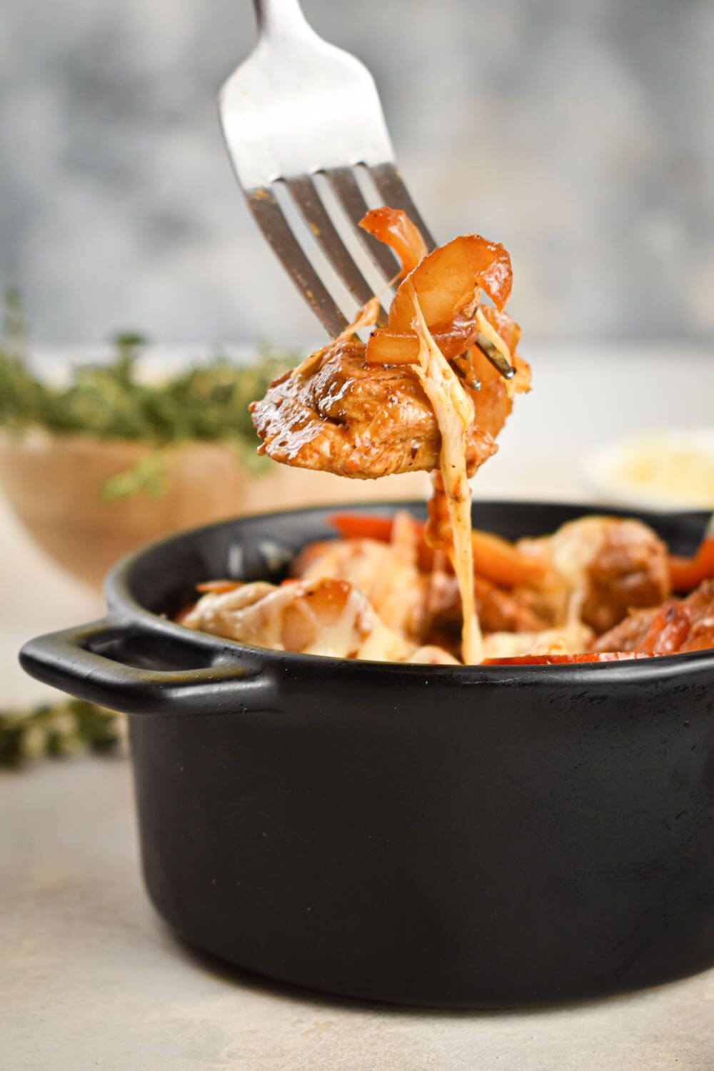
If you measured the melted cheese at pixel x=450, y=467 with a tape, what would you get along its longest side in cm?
5.8
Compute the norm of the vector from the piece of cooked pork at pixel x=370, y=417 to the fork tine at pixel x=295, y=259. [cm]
4.1
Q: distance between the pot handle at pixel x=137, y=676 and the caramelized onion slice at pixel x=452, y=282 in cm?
7.6
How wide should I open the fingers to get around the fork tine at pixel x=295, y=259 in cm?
0.4
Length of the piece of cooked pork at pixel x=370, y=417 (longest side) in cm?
3.9
